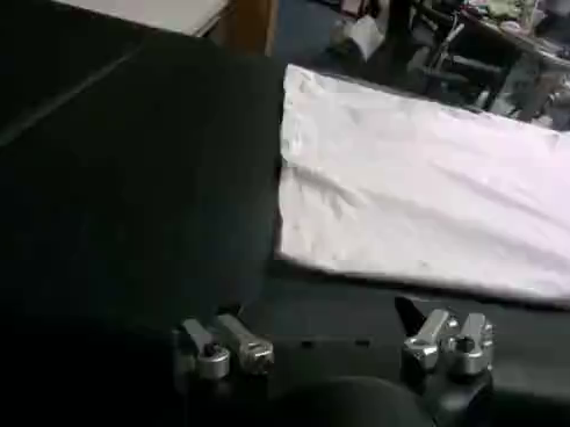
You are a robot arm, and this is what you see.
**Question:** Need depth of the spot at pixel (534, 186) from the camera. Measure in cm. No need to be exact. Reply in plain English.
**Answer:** That's 49cm.

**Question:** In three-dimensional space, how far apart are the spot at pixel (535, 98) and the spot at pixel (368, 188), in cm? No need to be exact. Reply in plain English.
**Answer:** Somewhere around 177cm.

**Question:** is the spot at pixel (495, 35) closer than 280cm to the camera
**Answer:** yes

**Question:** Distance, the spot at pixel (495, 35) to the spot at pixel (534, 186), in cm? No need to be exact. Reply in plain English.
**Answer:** ~175cm

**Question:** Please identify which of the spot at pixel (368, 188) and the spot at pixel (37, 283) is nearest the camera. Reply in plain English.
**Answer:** The spot at pixel (37, 283) sits closer.

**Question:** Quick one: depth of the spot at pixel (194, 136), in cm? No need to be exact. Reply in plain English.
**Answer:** Around 43cm.

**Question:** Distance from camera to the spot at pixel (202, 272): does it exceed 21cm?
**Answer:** yes

